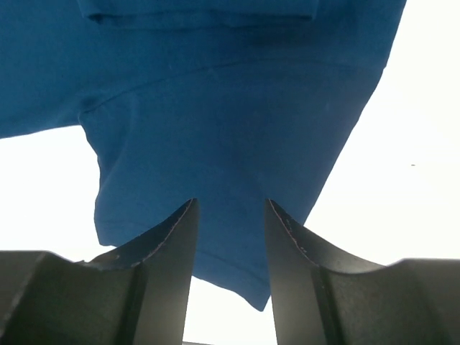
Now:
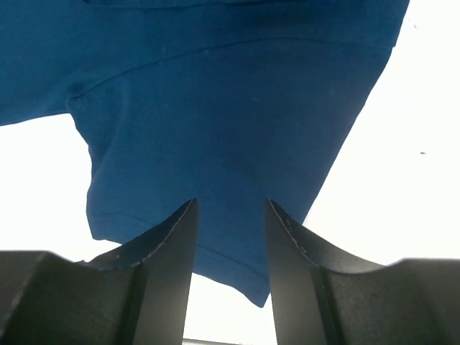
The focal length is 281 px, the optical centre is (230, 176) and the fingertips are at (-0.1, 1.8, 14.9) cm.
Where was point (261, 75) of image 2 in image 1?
[261, 92]
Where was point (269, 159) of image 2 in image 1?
[268, 167]
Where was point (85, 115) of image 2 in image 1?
[95, 127]
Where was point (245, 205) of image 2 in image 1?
[245, 211]
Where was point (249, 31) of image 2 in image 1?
[251, 52]
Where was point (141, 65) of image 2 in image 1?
[150, 82]
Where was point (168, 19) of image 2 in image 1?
[175, 40]
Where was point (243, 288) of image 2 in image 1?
[243, 292]
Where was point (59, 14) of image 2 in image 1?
[73, 34]
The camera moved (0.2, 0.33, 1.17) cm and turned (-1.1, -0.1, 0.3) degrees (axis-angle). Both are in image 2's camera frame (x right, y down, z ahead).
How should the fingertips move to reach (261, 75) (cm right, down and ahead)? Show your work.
In image 1: (261, 92)
Lens distortion: small
With the camera's turn undone = (261, 92) rotated by (1.1, 0.1, -0.3) degrees = (261, 86)
Disparity in y = 86 - 75 = 11 px
Pixels from centre = 86 - 176 = -90 px
Depth = (focal length · move down - pixels from centre · move ahead) / disparity = (281 · 0.33 - (-90) · 1.17) / 11 = (92.73 - (-105.3)) / 11 = 198.03 / 11 = 18.0 cm
Right of the camera = (x - centre x) · depth / focal length = (261 - 230) · 18.0 / 281 = 2.0 cm
Down from the camera = (y - centre y) · depth / focal length = (75 - 176) · 18.0 / 281 = -6.5 cm
Offset = (right, down, depth) - fingertips = (2.0, -6.5, 18.0) - (-0.1, 1.8, 14.9) = (2.1, -8.3, 3.1) cm
Between the fingers? no
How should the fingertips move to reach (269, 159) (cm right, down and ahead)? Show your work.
In image 1: (268, 167)
Lens distortion: small
With the camera's turn undone = (268, 167) rotated by (1.1, 0.1, -0.3) degrees = (268, 161)
Disparity in y = 161 - 159 = 2 px, too small to triangulate
Depth ≈ 19.6 cm
Right of the camera = (x - centre x) · depth / focal length = (269 - 230) · 19.6 / 281 = 2.7 cm
Down from the camera = (y - centre y) · depth / focal length = (159 - 176) · 19.6 / 281 = -1.2 cm
Offset = (right, down, depth) - fingertips = (2.7, -1.2, 19.6) - (-0.1, 1.8, 14.9) = (2.8, -3.0, 4.7) cm
Between the fingers? no
